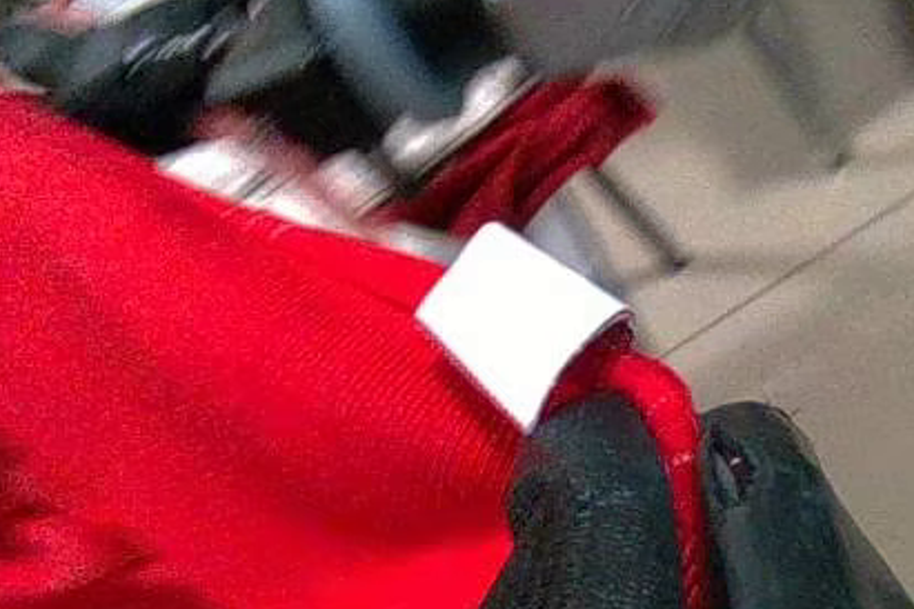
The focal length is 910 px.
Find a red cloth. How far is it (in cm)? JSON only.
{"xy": [568, 127], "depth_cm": 37.3}
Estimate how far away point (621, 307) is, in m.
0.088
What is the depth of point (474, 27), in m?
0.197
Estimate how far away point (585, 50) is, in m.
0.202
